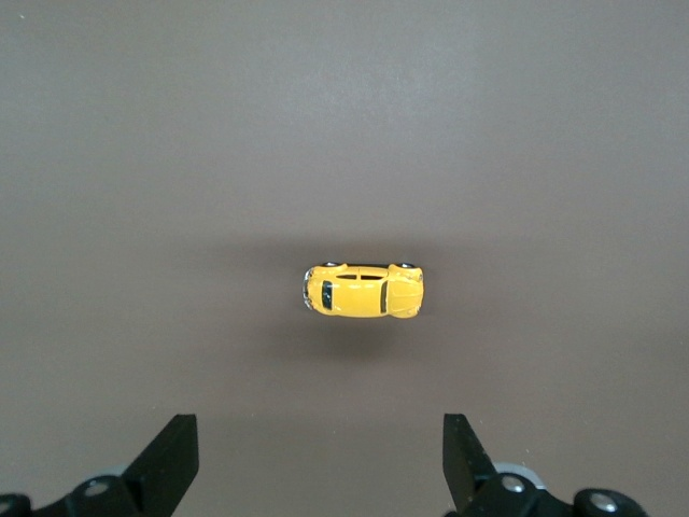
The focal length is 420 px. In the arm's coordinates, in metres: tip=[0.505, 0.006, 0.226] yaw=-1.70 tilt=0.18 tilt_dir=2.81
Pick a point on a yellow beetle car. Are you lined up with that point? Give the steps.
Yellow beetle car: at (338, 290)
Where the gripper would land: (345, 267)
Error right in the image ≈ -0.005 m
Error up in the image ≈ -0.016 m
Image right, in the arm's axes = (cos(yaw), sin(yaw)) = (cos(-1.70), sin(-1.70)) = (-0.129, -0.992)
Image up, in the arm's axes = (-sin(yaw), cos(yaw)) = (0.992, -0.129)
Move = error right × image right + error up × image up = -0.005 × (-0.129, -0.992) + (-0.016) × (0.992, -0.129) = (-0.015, 0.007) m
New position = tip + move = (0.505, 0.006) + (-0.015, 0.007) = (0.490, 0.013) m
Distance to move = √((-0.015)² + 0.007²) = 0.017 m
Lined up (within 0.02 m)? 0.017 < 0.02, so yes
